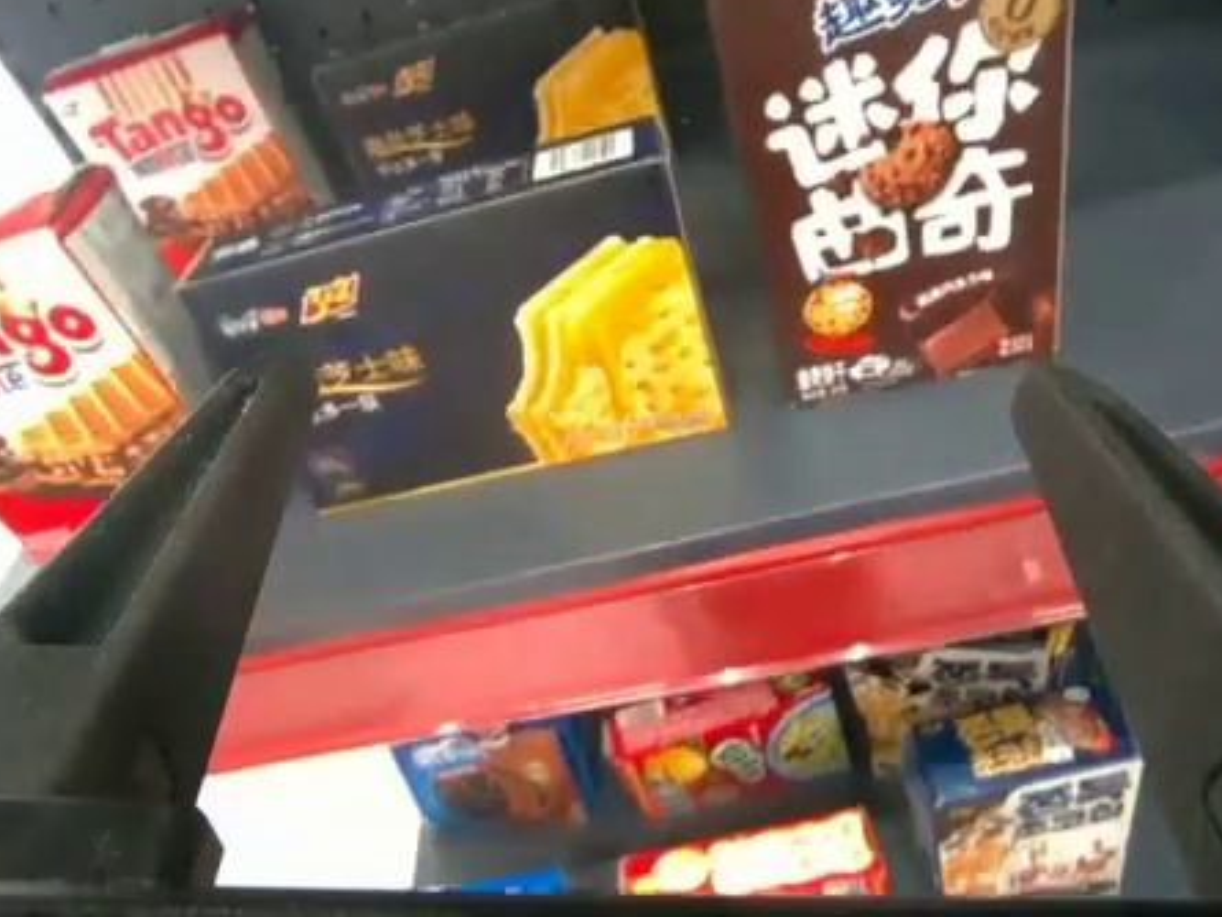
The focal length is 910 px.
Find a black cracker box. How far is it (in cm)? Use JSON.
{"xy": [479, 300], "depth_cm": 28.4}
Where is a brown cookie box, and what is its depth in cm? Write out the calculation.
Pixel: (896, 78)
Edges: (742, 166), (1064, 166)
Span in the image = 1064 - 742 = 322 px
Actual span ≈ 9.2 cm
Depth = focal length × actual span / span in the image = 910 × 9.2 / 322 = 26.0 cm
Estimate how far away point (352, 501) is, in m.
0.341
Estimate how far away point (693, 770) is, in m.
0.576
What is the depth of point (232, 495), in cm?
9.6
